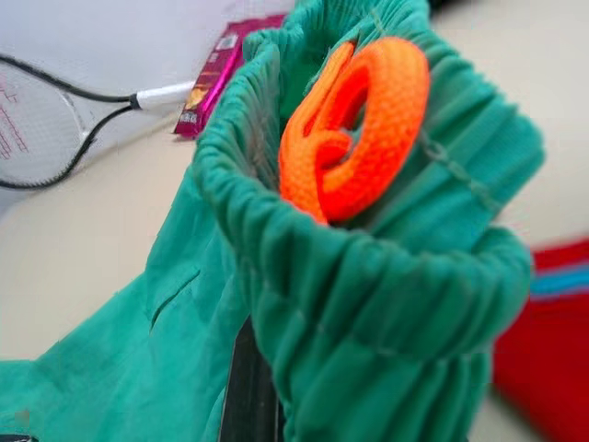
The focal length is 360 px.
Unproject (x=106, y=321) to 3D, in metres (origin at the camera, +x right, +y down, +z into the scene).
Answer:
(-0.125, 0.069, 0.237)

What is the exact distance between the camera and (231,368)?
68 millimetres

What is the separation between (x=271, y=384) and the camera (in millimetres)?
65

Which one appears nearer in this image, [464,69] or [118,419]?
[464,69]

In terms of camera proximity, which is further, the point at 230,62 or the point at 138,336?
the point at 230,62

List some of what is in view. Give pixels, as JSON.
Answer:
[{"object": "woven orange drawcord", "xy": [355, 124]}]

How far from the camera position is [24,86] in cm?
65.1

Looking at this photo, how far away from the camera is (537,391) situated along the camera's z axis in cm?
12.9

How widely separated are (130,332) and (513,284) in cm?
22.2

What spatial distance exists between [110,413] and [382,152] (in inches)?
8.01

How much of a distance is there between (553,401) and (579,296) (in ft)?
0.145

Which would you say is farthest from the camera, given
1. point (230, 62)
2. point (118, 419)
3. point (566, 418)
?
point (230, 62)

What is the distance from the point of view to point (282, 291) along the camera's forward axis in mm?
57

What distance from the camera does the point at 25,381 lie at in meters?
0.253

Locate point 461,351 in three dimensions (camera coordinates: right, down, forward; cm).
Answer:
(2.4, 1.9, 5.2)

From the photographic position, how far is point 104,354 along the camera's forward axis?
0.725ft

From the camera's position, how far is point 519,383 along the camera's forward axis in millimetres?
133
